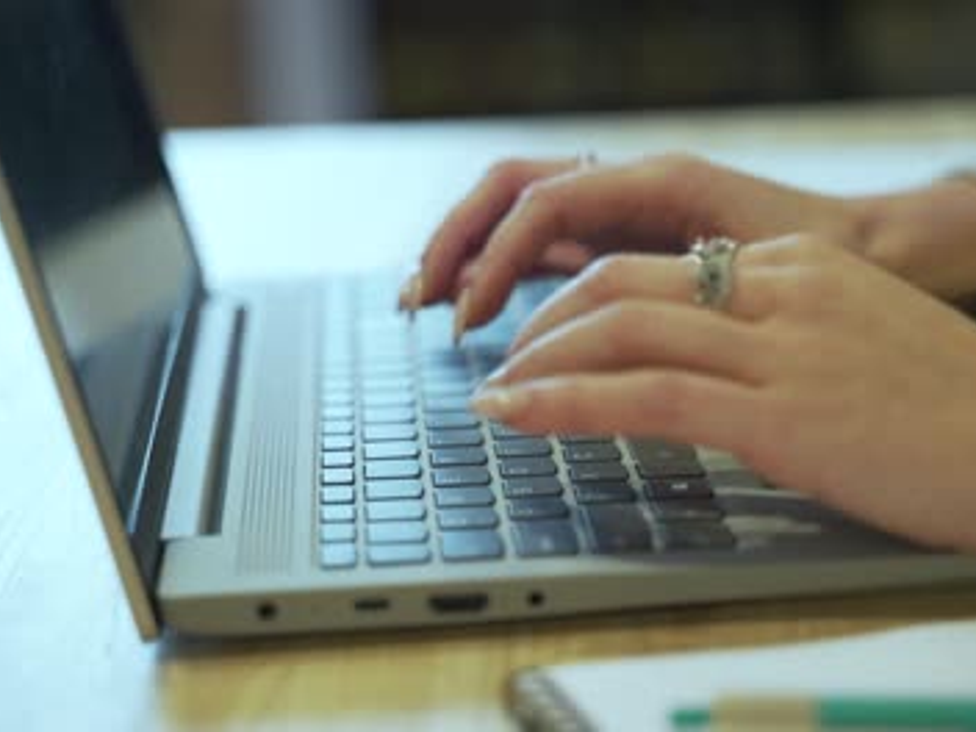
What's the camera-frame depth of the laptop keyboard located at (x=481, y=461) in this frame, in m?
0.757
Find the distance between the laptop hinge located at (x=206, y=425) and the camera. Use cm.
80.2
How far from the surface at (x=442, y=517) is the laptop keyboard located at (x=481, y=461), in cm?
4.4
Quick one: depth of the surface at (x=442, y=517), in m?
0.717
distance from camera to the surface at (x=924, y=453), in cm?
70.1
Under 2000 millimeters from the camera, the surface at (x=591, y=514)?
yes
